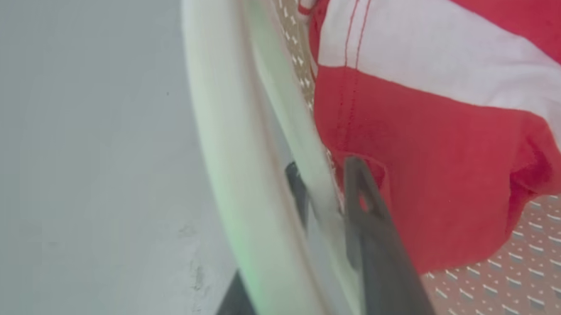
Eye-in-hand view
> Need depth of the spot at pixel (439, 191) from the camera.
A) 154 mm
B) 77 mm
A)
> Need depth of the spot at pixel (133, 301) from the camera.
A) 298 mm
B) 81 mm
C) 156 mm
A)
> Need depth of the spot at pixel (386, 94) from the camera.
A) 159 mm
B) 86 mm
A)
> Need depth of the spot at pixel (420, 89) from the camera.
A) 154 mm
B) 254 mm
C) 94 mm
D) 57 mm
A)
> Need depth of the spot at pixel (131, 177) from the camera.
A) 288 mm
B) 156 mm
A)
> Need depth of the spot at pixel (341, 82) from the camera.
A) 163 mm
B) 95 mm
A)
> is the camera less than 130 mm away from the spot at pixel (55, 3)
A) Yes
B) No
B)
